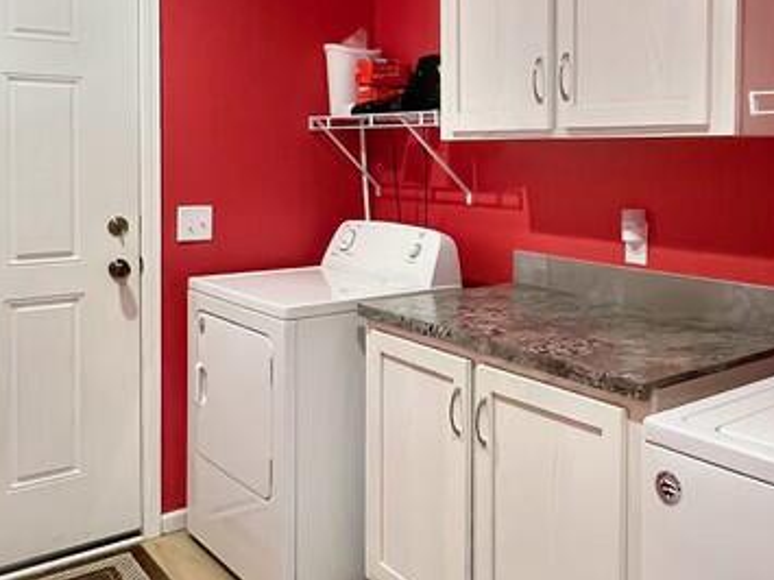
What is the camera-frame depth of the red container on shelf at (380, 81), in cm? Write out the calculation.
Edge pixels: (355, 81), (406, 81)
Actual span parallel to the image plane ≈ 18.0 cm
Span in the image = 406 - 355 = 51 px
Focal length ≈ 890 px
Depth = focal length · actual span / span in the image = 890 · 18.0 / 51 = 314.1 cm
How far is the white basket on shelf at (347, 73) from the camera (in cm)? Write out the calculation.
Edge pixels: (344, 43), (344, 116)
Actual span parallel to the image plane ≈ 26.6 cm
Span in the image = 116 - 43 = 73 px
Depth = focal length · actual span / span in the image = 890 · 26.6 / 73 = 324.3 cm
